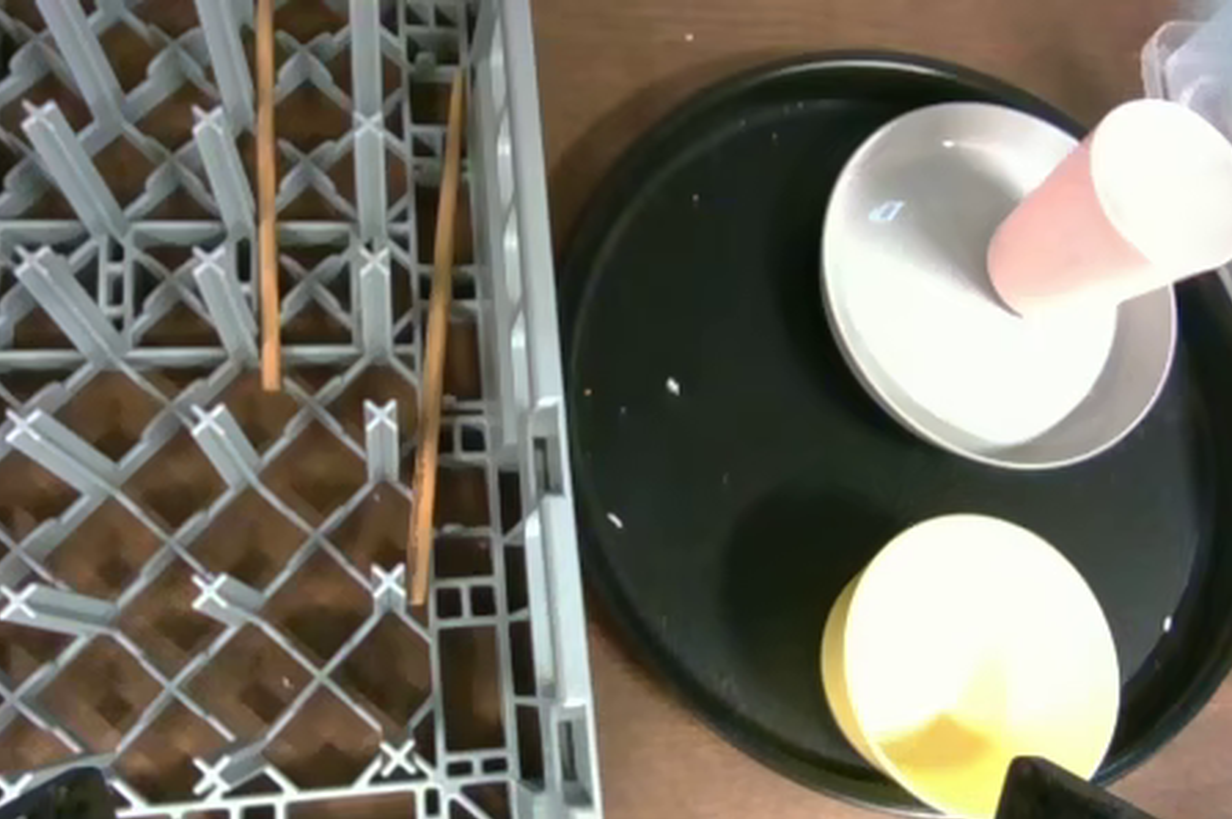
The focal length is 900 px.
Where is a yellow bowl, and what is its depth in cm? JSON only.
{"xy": [974, 660], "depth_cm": 39.5}
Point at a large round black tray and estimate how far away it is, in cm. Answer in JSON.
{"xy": [699, 413], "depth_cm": 40.4}
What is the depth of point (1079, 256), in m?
0.383
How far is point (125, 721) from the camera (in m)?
0.335
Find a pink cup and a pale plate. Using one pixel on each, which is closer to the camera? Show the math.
Pink cup: pixel (1112, 215), depth: about 35.7 cm
Pale plate: pixel (933, 317), depth: about 43.4 cm
Depths: 35.7 < 43.4
Answer: pink cup
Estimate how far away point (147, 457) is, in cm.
35.2
